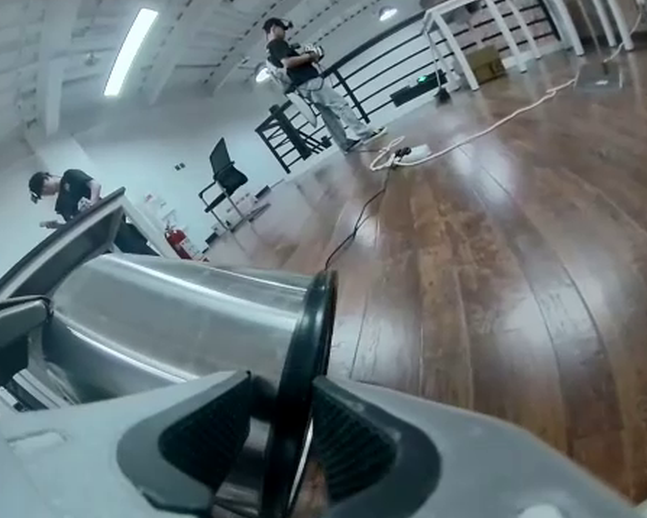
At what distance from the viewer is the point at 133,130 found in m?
2.361

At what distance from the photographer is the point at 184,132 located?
3.202m

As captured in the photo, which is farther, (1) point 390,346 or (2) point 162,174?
(2) point 162,174

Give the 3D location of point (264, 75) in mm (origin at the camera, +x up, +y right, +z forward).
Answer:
(3704, -1033, 3529)

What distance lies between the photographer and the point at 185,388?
0.215 feet

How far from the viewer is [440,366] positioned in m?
0.256

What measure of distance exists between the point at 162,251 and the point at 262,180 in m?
4.191

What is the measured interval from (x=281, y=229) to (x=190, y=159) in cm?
332.4

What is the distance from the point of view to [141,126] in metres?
2.472

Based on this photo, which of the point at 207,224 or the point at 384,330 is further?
the point at 207,224

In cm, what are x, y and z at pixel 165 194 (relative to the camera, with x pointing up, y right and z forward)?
(102.2, -236.4, 270.9)

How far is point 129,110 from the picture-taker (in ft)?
7.533

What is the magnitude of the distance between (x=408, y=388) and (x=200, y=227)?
3578mm

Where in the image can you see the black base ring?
(309, 359)

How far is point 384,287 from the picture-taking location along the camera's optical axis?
431 mm

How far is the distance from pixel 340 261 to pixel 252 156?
4.969 metres

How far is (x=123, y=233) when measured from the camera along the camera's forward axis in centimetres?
127.2

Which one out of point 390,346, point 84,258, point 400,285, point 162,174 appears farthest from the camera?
point 162,174
